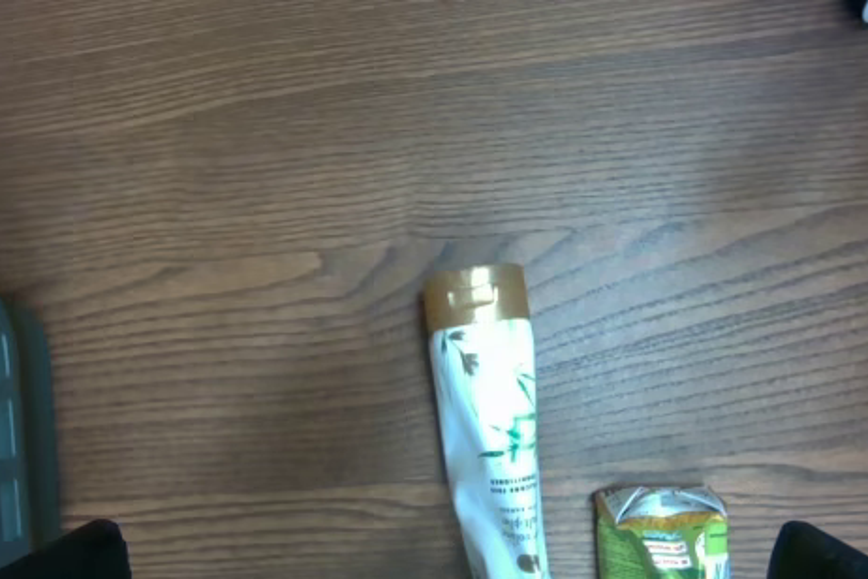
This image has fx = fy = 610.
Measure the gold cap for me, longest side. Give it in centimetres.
4.5 centimeters
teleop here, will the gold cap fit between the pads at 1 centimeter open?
No
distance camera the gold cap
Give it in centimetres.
26.8 centimeters
